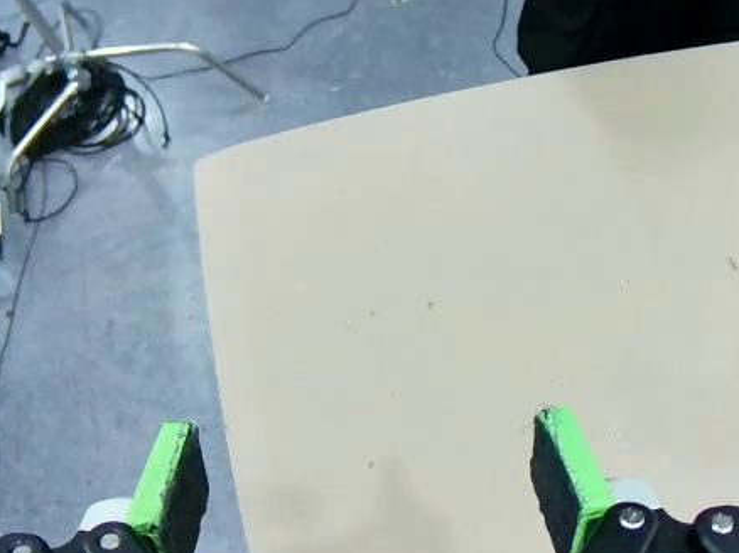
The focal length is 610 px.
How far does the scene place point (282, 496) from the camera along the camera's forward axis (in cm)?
32.5

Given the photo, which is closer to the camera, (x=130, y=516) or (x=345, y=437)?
(x=130, y=516)

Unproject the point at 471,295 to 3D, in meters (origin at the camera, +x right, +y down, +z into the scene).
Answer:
(0.059, 0.011, 0.352)

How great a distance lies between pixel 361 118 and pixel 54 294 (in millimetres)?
1331

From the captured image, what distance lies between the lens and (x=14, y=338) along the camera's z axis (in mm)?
1424

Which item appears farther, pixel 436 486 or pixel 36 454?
pixel 36 454

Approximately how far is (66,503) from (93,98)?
1.052m

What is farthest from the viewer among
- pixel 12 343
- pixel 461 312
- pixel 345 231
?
pixel 12 343

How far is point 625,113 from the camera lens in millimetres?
384

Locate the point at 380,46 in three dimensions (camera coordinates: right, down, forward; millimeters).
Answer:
(27, -616, 1560)

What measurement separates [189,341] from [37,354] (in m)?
0.440

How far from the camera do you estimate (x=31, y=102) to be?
1.517 metres

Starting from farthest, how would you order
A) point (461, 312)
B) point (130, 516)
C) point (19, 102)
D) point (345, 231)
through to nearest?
point (19, 102) > point (345, 231) > point (461, 312) > point (130, 516)

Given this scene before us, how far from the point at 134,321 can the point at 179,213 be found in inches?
11.49

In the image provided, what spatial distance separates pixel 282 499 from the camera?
324mm

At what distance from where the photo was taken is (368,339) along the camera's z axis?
35.1 cm

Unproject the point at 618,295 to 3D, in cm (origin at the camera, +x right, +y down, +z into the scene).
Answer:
(14.6, 1.2, 34.0)

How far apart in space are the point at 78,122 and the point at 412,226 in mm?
1501

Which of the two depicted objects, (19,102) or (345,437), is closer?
(345,437)

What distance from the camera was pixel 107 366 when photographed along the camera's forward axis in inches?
53.56

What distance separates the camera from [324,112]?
1506 millimetres

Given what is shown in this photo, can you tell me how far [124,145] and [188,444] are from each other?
5.389 ft

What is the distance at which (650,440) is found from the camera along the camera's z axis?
30.7cm
